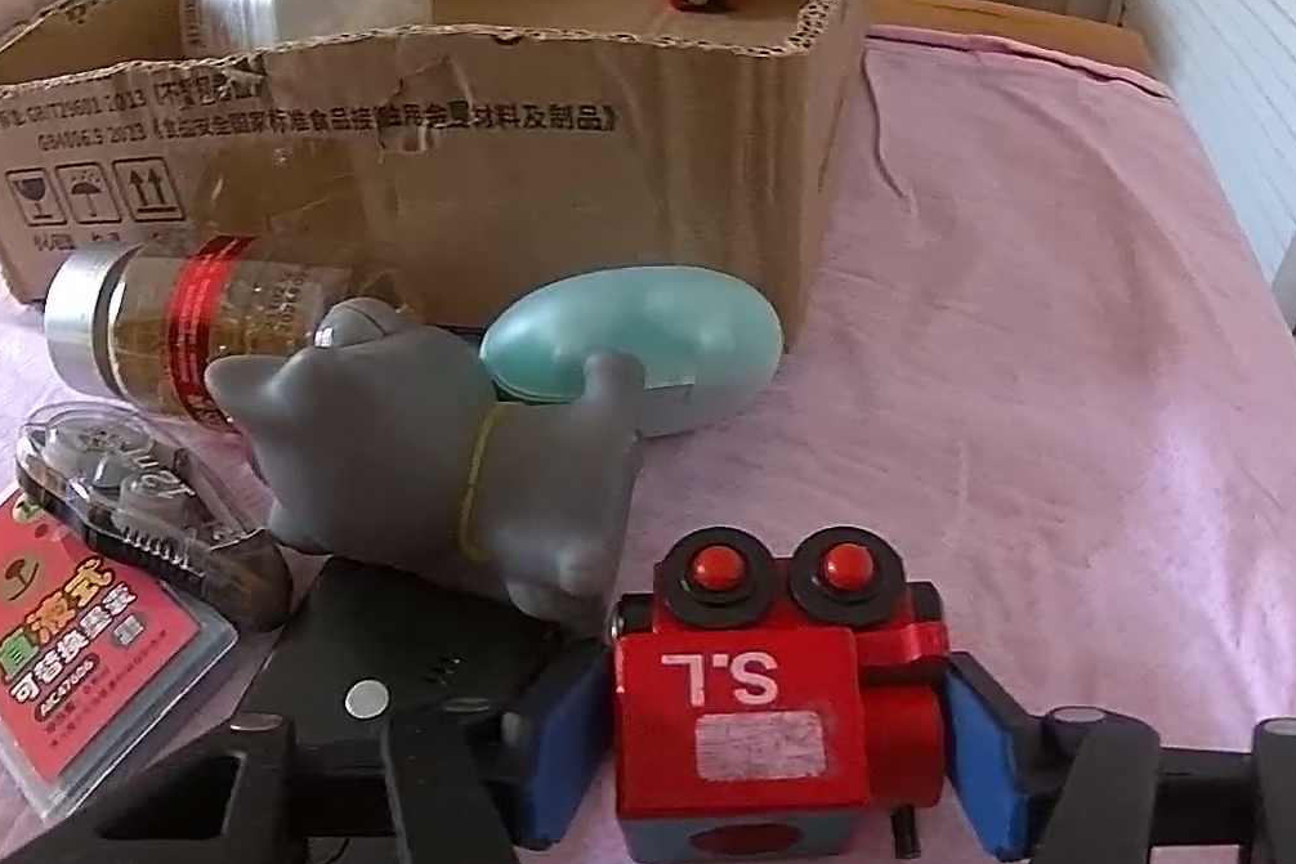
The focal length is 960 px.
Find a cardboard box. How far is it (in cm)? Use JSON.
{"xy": [532, 139], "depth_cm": 17.8}
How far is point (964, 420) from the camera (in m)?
0.21
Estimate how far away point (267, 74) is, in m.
0.17
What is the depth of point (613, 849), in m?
0.14
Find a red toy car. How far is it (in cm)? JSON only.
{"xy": [776, 690], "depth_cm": 12.0}
